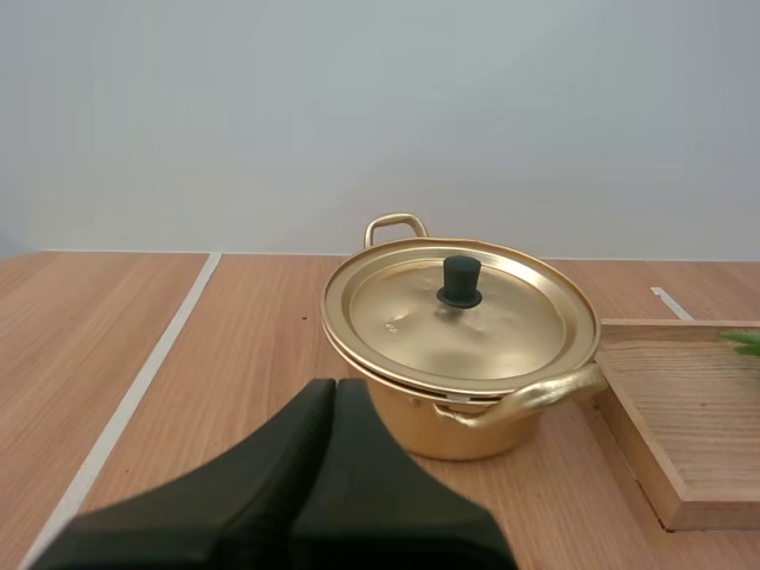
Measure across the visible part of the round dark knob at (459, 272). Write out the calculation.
Real size ≈ 3.1 cm
Opposite edges: (459, 255), (459, 306)
Size in the image = 306 − 255 = 51 px
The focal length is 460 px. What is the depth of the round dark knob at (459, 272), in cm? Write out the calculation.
Distance = focal length × real size / size in the image = 460 × 3.1 / 51 = 28.0 cm
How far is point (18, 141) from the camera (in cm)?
42.2
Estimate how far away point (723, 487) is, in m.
0.25
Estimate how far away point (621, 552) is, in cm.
22.9
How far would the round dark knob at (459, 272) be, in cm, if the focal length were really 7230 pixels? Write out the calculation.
Distance = focal length × real size / size in the image = 7230 × 3.1 / 51 = 439.5 cm
